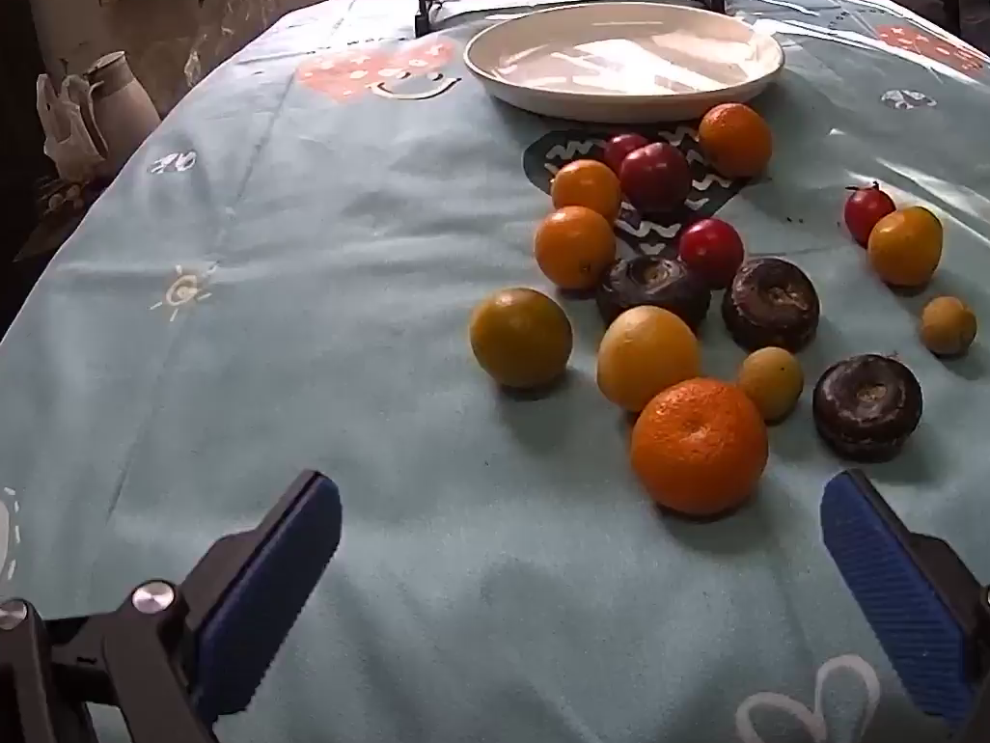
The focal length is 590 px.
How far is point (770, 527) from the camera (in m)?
0.177
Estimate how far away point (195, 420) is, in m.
0.220
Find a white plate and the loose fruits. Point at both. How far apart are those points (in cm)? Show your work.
White plate: pixel (623, 65), depth ≈ 47.4 cm
Loose fruits: pixel (701, 291), depth ≈ 24.4 cm
Difference in the image plane ≈ 19.8 cm
Depth difference = 47.4 - 24.4 = 23.0 cm
Distance = √(difference in the image plane² + depth difference²) = √(19.8² + 23.0²) = 30.3 cm
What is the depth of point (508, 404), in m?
0.227
